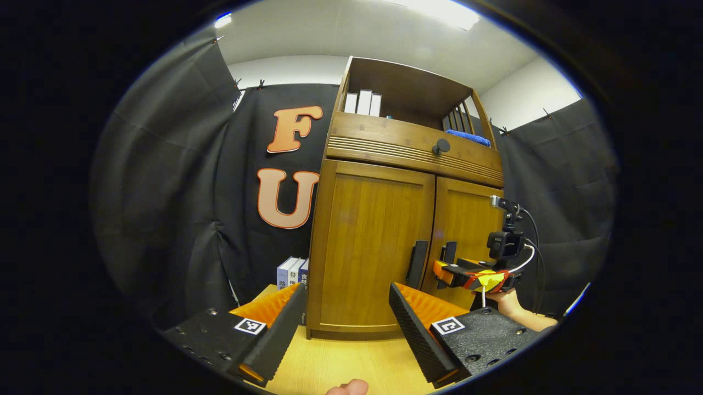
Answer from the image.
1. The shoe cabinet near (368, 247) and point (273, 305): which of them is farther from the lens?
The shoe cabinet near (368, 247)
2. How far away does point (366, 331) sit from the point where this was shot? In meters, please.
0.363 meters
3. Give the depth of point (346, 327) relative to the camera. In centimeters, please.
36.1 centimeters
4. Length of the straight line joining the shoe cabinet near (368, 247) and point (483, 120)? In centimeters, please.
66.7 centimeters
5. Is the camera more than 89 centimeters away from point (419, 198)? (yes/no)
No
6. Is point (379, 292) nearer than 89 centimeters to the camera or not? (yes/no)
Yes
